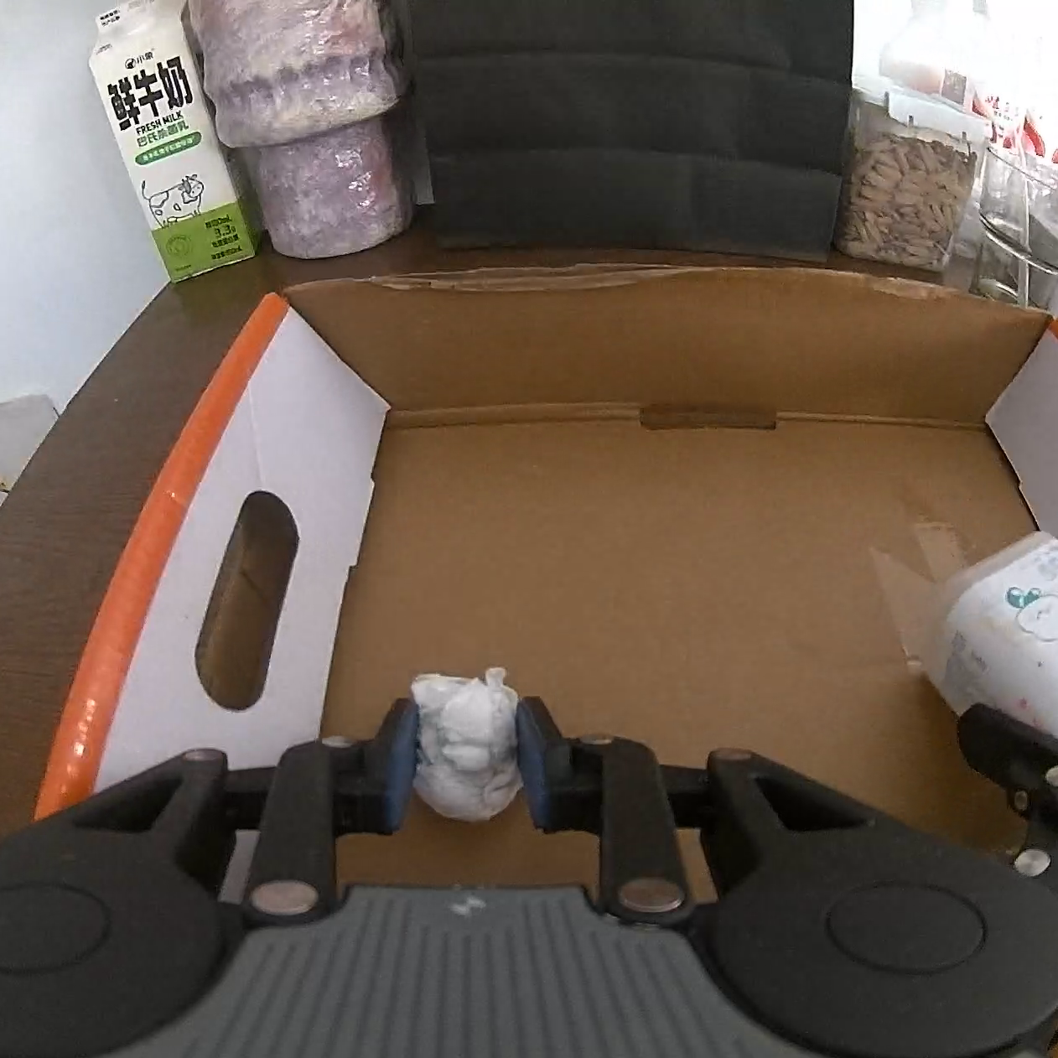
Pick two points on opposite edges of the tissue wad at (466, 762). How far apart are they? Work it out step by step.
Physical size ~ 3.5 cm
Endpoints: (464, 677), (468, 822)
Apparent size = sqrt((468 - 464)**2 + (822 - 677)**2) = 145 px
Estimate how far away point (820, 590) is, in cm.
18.6
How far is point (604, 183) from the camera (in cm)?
32.4
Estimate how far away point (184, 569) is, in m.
0.15
